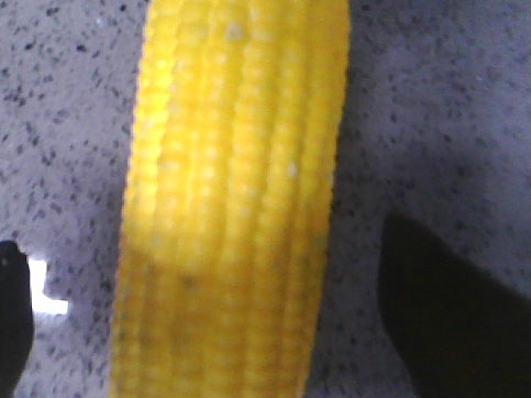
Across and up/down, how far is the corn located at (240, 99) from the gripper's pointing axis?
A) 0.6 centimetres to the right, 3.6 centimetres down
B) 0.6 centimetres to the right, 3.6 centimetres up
B)
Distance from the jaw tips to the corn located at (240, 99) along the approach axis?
1.2 centimetres.
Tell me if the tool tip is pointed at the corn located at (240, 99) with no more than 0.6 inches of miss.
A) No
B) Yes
A)
